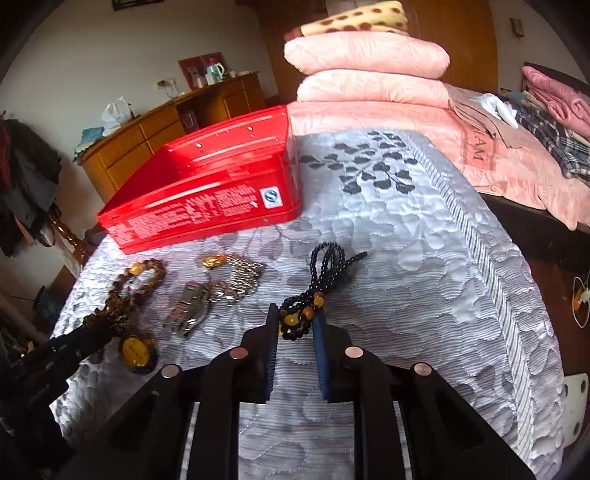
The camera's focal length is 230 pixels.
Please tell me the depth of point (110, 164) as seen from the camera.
about 103.2cm
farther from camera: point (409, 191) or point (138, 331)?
point (409, 191)
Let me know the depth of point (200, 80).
about 161.6cm
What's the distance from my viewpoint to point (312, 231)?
about 19.9cm
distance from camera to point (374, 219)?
about 19.4cm
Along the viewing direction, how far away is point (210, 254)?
about 20.6cm
